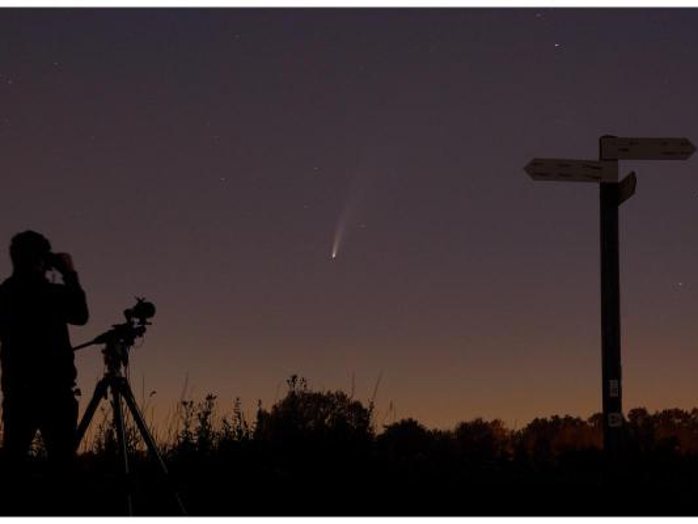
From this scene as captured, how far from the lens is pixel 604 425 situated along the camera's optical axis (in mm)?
9620

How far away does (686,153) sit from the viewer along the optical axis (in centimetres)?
942

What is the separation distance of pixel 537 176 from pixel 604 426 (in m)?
2.44

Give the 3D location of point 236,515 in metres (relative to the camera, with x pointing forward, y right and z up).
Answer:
(7.97, -0.87, -1.96)

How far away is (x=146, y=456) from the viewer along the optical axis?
9.45m

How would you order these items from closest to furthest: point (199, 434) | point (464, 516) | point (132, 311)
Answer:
point (132, 311), point (464, 516), point (199, 434)

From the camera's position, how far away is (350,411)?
33.5 feet

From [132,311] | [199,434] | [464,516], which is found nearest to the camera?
[132,311]

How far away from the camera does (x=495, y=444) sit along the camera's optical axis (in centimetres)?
1028

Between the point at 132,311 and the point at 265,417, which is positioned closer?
the point at 132,311

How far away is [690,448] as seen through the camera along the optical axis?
9712mm

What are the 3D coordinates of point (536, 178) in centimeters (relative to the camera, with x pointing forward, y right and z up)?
(925, 169, 75)

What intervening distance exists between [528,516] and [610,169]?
137 inches

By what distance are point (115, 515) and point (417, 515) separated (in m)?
2.31

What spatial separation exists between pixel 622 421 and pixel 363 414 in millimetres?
2489

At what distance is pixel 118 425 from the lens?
6.44m

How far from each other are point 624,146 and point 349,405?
3.64 meters

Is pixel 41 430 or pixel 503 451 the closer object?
pixel 41 430

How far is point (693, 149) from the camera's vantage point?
942cm

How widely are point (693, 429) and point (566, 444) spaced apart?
74.2 inches

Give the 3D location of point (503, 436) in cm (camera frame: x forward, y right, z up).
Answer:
(1035, 156, -176)

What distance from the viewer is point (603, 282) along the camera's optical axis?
32.5ft

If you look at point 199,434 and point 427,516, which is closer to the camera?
point 427,516
